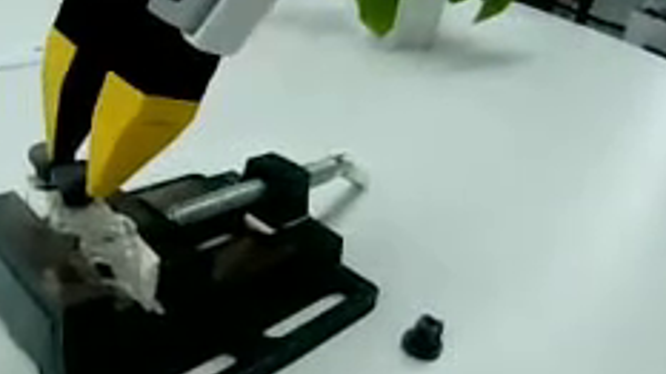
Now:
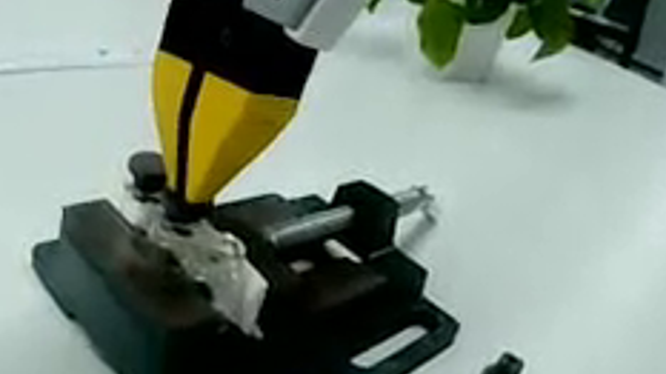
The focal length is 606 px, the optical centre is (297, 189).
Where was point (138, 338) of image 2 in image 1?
[43, 322]
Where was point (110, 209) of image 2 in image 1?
[16, 200]
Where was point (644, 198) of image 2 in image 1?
[592, 151]
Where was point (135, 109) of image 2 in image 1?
hidden
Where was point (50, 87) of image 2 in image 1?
out of view
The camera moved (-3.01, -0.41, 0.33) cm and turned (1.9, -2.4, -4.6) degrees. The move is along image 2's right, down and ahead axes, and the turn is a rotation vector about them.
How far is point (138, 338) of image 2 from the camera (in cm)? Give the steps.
Match in image 1: (43, 322)
Lens distortion: too large to triangulate
Depth ≈ 18.0 cm
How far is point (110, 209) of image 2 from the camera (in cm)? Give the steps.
Match in image 1: (16, 200)
Lens distortion: too large to triangulate
Depth ≈ 21.7 cm
